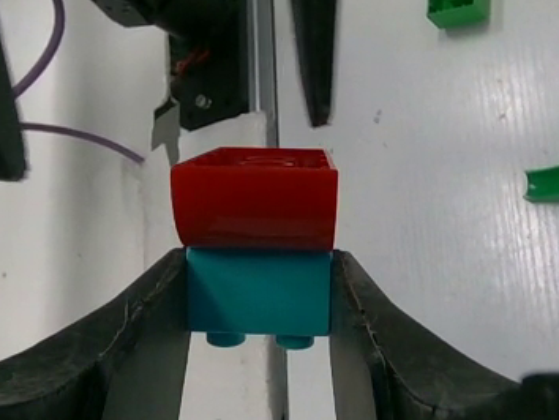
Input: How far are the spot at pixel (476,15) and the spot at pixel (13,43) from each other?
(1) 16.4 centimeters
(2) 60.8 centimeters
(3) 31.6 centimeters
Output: 2
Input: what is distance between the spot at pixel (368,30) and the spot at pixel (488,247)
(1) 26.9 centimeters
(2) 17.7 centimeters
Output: 2
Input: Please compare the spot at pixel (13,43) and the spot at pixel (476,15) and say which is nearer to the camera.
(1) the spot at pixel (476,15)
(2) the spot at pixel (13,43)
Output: 1
